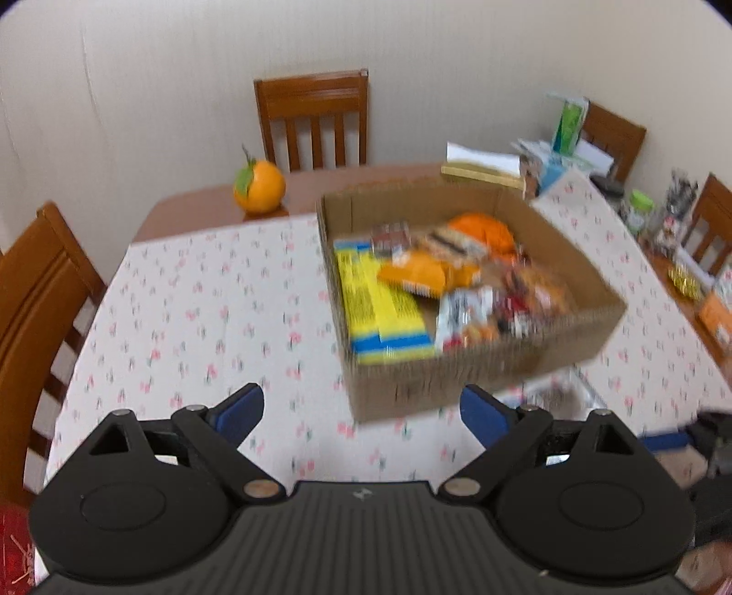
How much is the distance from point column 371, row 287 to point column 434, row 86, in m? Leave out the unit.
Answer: 1.139
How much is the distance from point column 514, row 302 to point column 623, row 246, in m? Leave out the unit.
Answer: 0.296
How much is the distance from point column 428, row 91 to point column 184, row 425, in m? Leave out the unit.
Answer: 1.341
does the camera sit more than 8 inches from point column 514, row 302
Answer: yes
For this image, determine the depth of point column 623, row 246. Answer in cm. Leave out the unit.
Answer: 40.6
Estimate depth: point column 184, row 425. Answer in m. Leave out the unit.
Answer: 0.081
